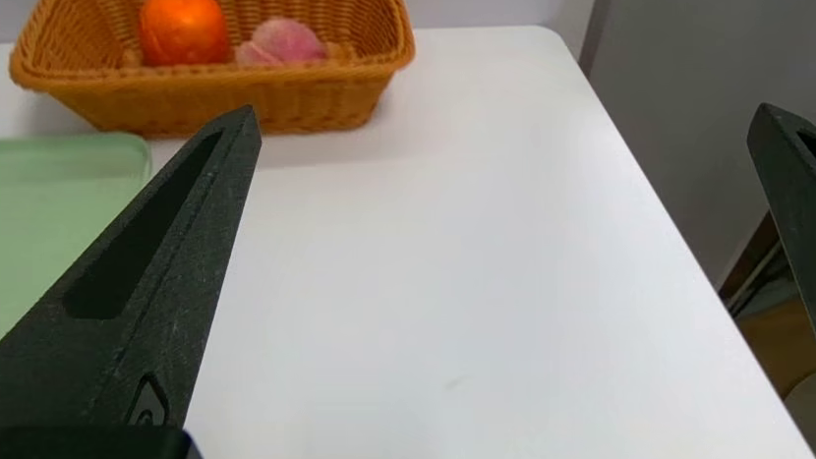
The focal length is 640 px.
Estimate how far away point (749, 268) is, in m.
1.186
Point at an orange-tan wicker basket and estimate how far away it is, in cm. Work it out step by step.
Pixel: (205, 90)
Opposite edges: (13, 49), (414, 45)
Span in the image = sqrt((414 - 13)^2 + (49 - 45)^2) = 401 px
True span: about 28.7 cm
Depth = focal length * true span / span in the image = 640 * 28.7 / 401 = 45.8 cm
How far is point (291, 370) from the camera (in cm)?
38.3
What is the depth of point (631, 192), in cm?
52.4
